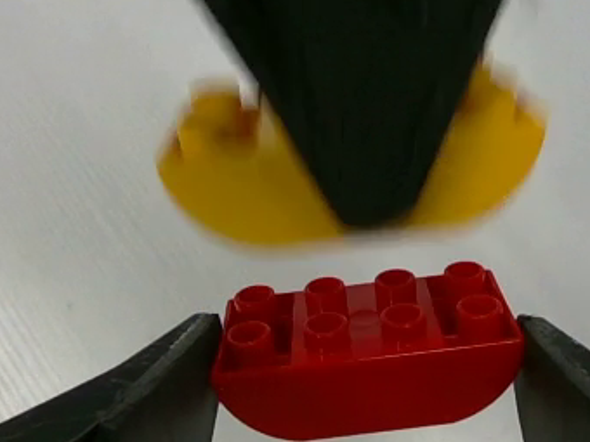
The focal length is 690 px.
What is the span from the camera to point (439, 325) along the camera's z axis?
0.144 metres

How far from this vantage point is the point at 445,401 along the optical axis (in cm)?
14.1

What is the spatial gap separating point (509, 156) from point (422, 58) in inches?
1.06

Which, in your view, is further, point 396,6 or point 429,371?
point 429,371

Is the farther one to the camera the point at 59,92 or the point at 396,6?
the point at 59,92

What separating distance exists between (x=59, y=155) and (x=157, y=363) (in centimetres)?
23.4

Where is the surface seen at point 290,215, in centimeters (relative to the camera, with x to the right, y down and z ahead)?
(0.0, -0.1, 11.3)

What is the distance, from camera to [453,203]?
0.113m

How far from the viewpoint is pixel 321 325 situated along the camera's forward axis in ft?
0.481

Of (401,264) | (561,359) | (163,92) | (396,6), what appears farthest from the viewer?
(163,92)

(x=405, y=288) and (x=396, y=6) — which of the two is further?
(x=405, y=288)

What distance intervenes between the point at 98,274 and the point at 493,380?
0.721ft

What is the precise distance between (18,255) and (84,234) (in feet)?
0.099

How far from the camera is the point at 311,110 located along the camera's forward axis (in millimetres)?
96

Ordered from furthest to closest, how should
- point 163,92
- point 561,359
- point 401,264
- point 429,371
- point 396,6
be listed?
point 163,92 → point 401,264 → point 429,371 → point 561,359 → point 396,6

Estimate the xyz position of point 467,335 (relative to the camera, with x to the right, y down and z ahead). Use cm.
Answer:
(3.5, 2.3, 13.7)

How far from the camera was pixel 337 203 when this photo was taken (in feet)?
0.345

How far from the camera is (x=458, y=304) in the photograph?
14.0 cm

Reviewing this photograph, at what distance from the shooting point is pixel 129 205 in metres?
0.321

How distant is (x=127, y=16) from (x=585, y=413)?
0.303 meters

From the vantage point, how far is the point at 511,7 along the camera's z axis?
0.331m

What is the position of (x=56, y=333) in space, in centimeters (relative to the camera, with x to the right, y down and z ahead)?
(-10.4, 5.0, 31.2)
